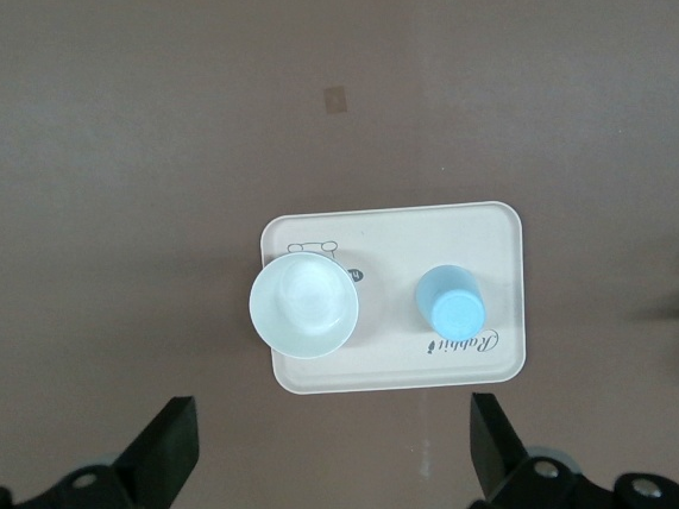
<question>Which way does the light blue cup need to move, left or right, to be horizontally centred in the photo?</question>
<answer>Left</answer>
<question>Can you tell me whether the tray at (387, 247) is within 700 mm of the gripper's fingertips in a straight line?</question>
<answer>Yes</answer>
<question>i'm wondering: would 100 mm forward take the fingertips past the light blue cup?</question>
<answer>No</answer>
